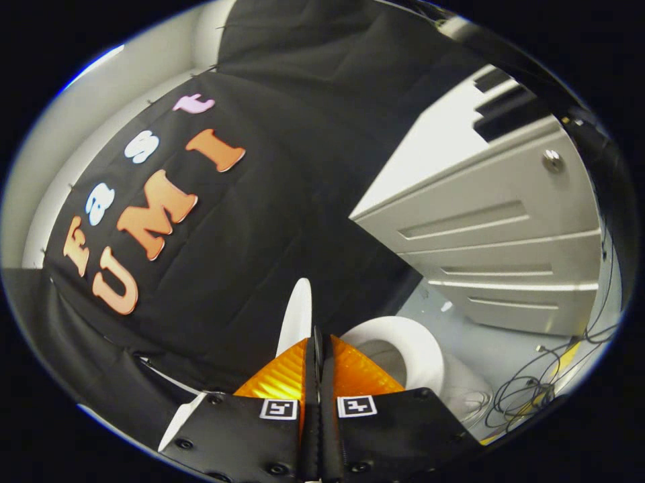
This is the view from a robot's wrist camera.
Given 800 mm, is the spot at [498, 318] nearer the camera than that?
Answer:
yes
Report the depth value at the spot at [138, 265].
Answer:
about 774 mm
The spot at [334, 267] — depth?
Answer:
about 1011 mm
